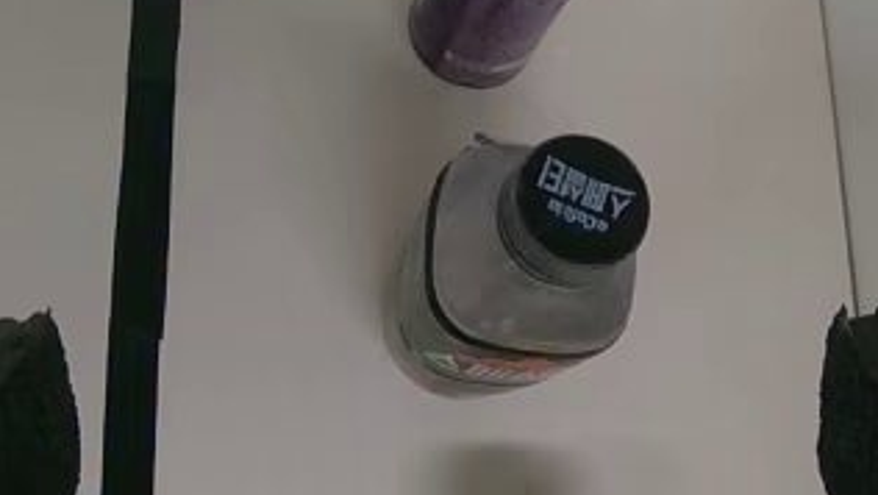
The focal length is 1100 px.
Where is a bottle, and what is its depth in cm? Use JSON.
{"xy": [515, 285], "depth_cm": 31.6}
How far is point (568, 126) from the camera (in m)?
0.486
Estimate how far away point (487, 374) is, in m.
0.364
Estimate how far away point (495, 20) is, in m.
0.421
